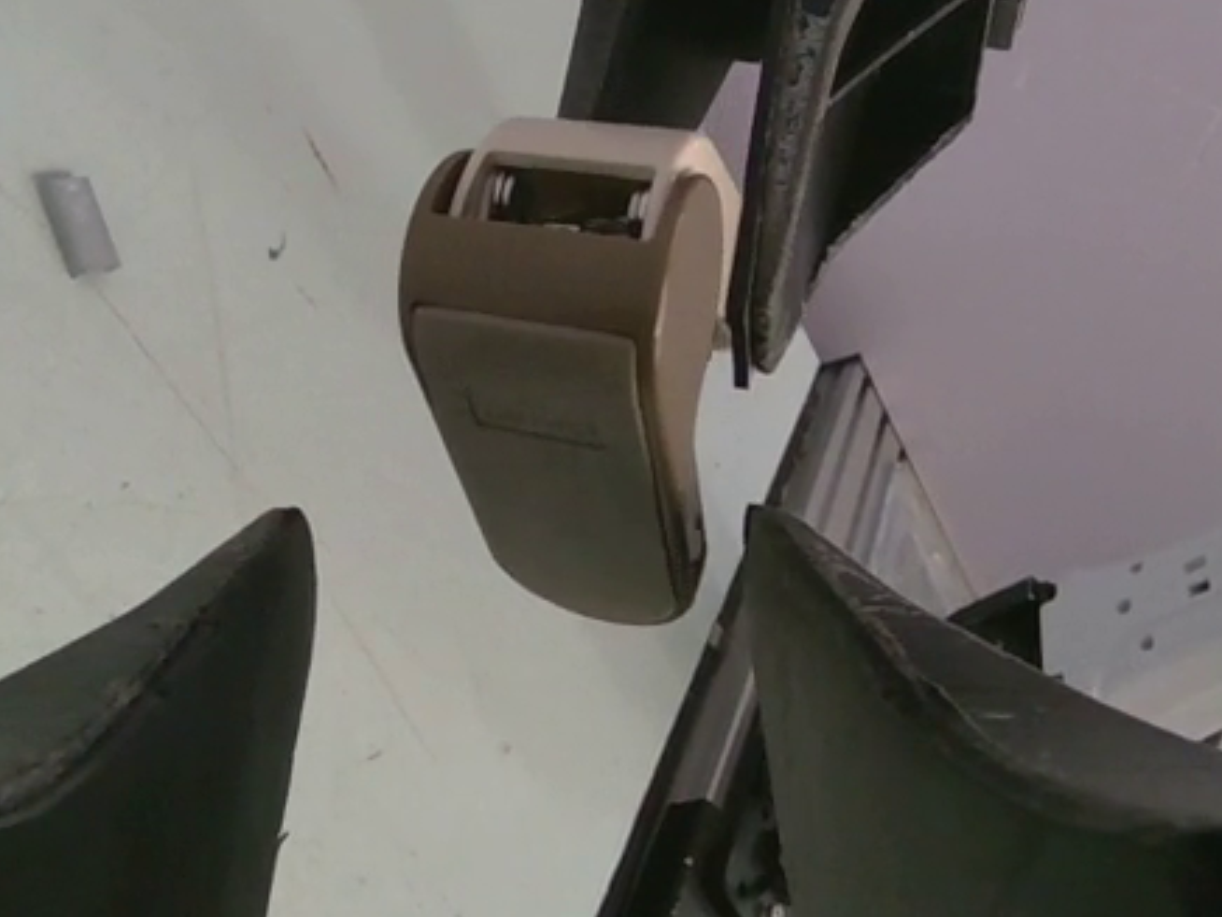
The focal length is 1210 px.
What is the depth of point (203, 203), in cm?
36.7
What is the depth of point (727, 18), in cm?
18.0
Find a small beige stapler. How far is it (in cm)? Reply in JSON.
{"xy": [578, 217], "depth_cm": 12.0}
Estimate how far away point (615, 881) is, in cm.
43.7
